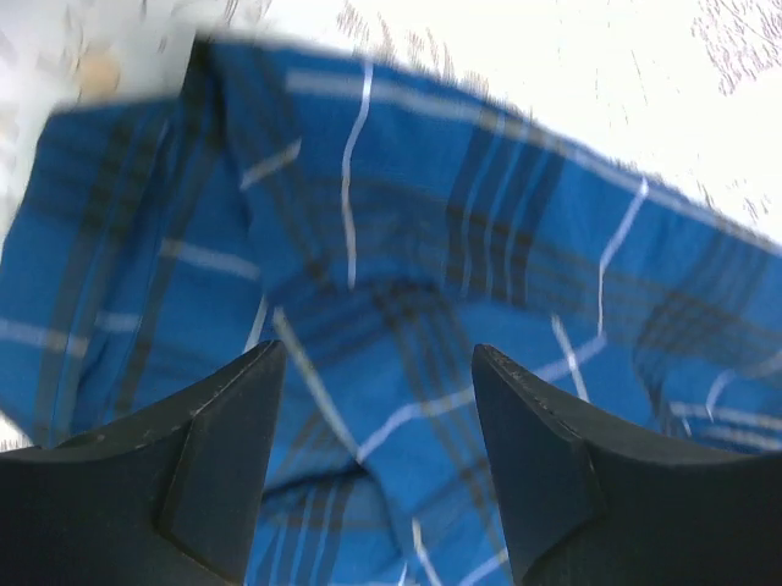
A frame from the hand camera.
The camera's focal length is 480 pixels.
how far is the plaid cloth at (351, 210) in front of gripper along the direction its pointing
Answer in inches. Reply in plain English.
In the pointing direction, the distance still to close between the jaws and the plaid cloth at (351, 210) is 2.6 in.

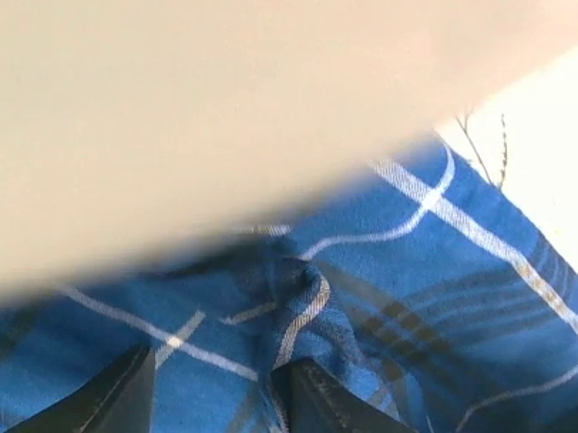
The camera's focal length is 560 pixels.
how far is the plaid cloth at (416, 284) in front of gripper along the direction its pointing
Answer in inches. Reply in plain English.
In the pointing direction, the distance still to close between the jaws and the plaid cloth at (416, 284) is 0.5 in.

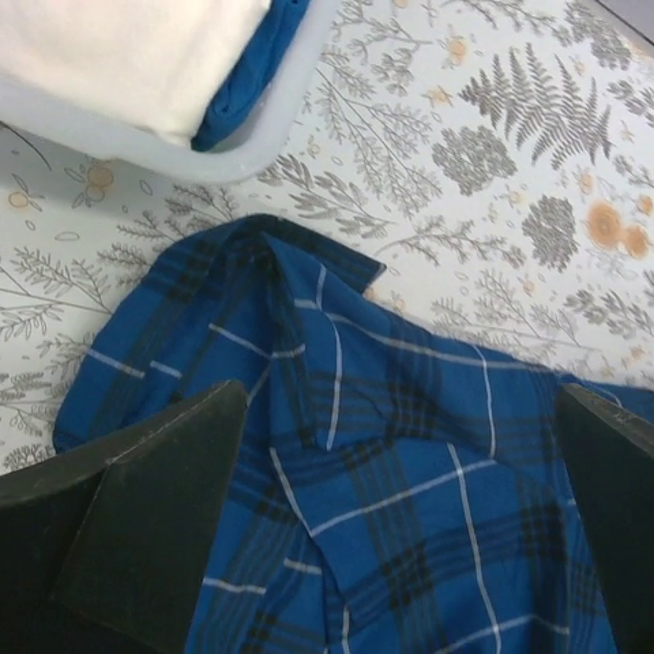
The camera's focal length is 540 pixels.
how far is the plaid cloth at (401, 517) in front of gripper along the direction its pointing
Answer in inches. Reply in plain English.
In the pointing direction, the distance still to close between the jaws and the plaid cloth at (401, 517) is 1.9 in.

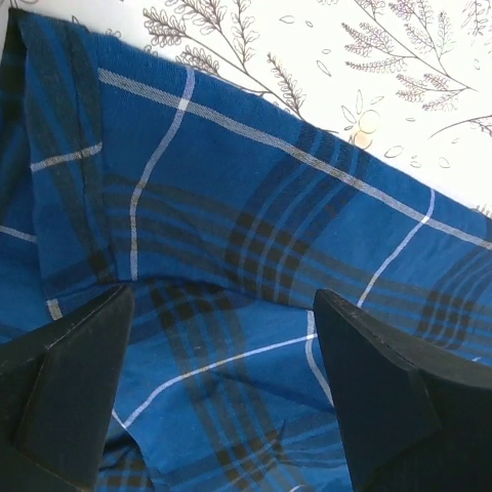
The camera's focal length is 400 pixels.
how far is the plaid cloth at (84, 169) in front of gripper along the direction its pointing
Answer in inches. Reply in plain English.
In the pointing direction, the distance still to close between the jaws and the plaid cloth at (84, 169) is 1.0 in.

